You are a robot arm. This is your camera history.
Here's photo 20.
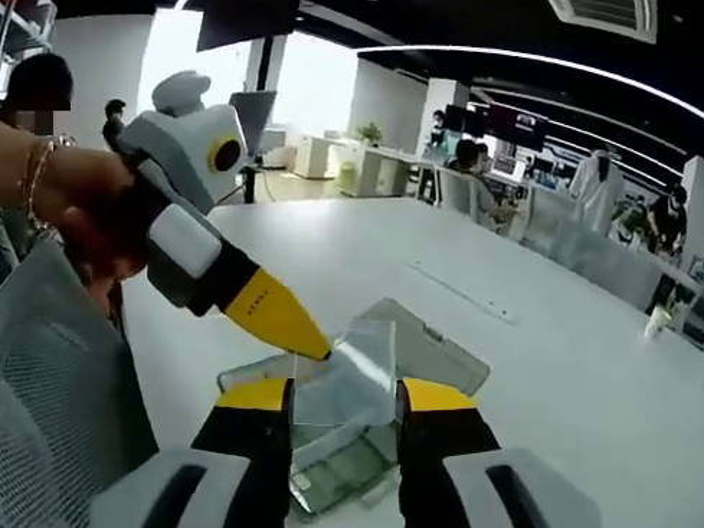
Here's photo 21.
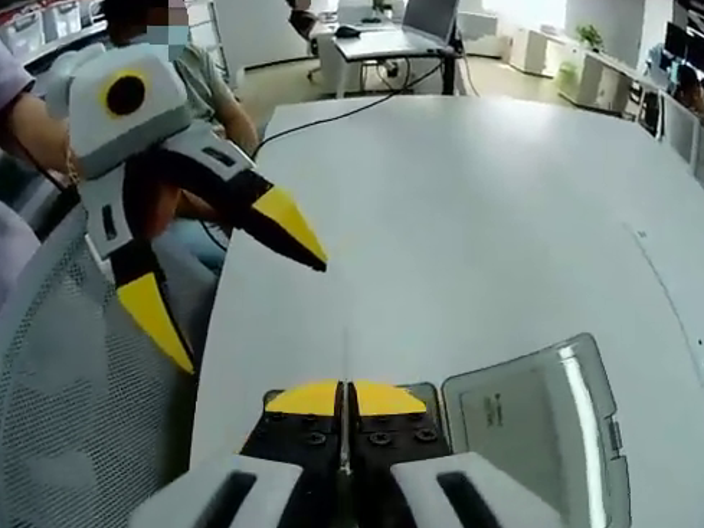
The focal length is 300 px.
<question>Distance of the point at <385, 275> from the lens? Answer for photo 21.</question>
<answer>30.4 cm</answer>
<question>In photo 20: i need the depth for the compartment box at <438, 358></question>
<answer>31.8 cm</answer>
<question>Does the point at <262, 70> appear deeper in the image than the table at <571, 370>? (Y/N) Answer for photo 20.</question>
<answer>Y</answer>
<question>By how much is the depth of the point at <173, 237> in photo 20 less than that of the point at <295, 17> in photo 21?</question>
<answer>234.8 cm</answer>
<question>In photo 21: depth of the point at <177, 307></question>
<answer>26.5 cm</answer>
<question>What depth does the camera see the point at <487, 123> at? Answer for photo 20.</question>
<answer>252.7 cm</answer>
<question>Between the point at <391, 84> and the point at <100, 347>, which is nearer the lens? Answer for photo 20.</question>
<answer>the point at <100, 347></answer>
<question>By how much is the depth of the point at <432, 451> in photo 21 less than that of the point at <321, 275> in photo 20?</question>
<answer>50.9 cm</answer>
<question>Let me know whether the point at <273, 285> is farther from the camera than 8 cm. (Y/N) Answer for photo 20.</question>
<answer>Y</answer>
